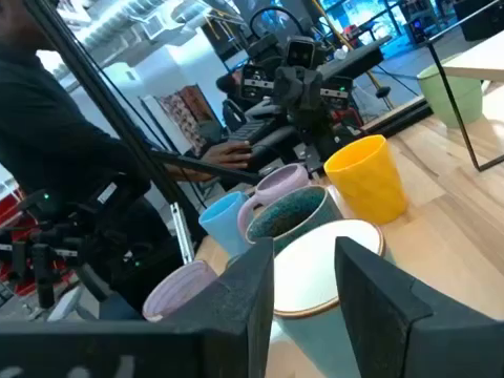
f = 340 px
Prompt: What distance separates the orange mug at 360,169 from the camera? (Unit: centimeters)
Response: Around 42.4 cm.

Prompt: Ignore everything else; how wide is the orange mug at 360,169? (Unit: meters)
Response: I'd estimate 0.076 m.

